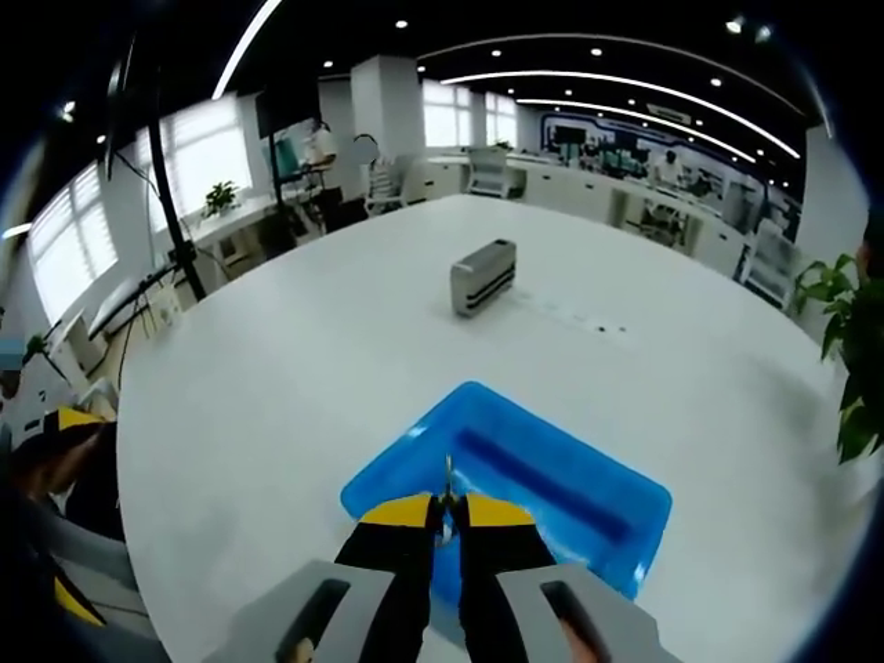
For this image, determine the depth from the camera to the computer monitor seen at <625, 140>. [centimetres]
Approximately 312.7 centimeters.
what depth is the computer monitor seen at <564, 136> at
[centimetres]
The camera is 363.9 centimeters from the computer monitor seen at <564, 136>.
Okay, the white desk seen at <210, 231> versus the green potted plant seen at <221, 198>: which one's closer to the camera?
It's the white desk.
